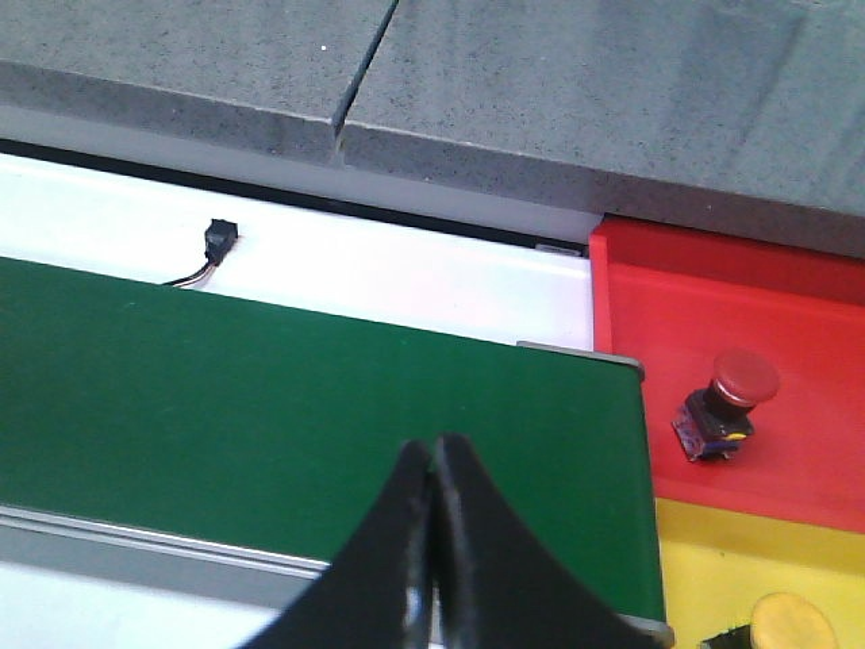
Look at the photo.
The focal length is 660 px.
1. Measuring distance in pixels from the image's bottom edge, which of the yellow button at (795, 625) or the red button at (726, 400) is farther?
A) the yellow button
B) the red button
B)
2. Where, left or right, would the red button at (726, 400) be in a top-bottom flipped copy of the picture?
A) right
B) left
A)
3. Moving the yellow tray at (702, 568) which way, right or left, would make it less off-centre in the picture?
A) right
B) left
B)
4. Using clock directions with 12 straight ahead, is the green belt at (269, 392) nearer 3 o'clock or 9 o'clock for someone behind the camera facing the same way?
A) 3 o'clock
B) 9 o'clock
B)
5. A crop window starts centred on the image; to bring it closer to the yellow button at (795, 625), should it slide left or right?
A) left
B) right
B)
